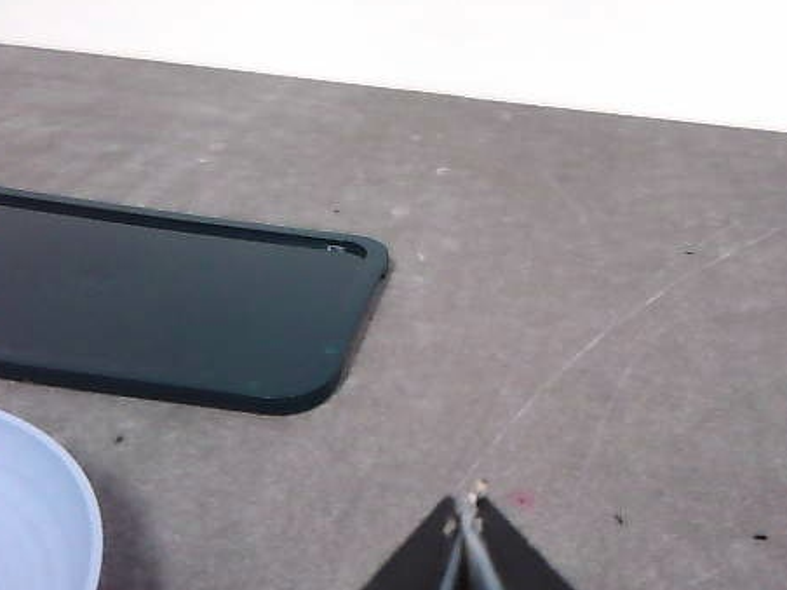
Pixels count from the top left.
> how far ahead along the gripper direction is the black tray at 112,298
26 cm
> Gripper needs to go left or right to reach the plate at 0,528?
left
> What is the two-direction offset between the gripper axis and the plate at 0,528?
left: 15 cm; down: 7 cm
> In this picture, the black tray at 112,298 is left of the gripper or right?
left
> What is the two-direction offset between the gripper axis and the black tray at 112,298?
left: 17 cm; down: 4 cm
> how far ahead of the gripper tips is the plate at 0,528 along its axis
12 cm
